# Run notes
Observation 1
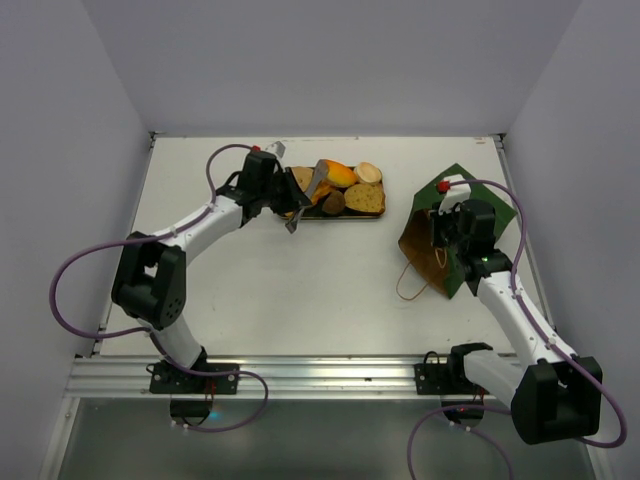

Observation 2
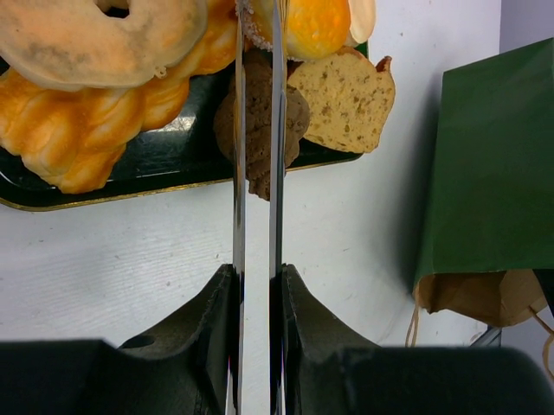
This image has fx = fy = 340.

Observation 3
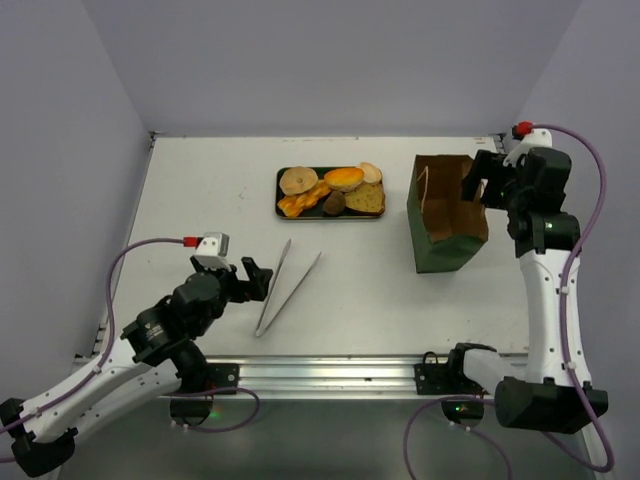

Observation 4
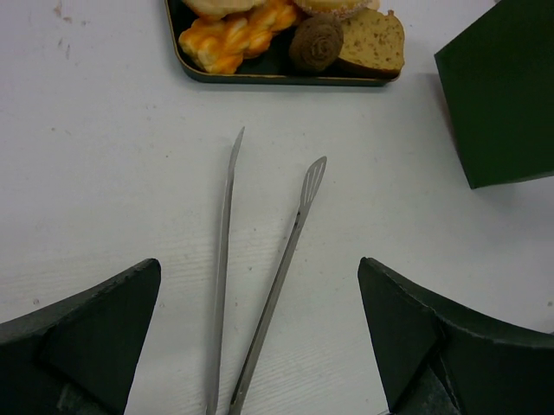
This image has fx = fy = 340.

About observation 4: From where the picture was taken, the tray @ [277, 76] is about 0.394 meters away.
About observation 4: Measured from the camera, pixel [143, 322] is 0.129 meters away.
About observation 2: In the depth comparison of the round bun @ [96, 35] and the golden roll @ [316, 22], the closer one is the round bun.
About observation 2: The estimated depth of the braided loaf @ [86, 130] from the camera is 0.191 meters.
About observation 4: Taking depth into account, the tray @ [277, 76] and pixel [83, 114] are 0.209 meters apart.
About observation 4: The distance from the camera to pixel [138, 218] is 0.304 meters.
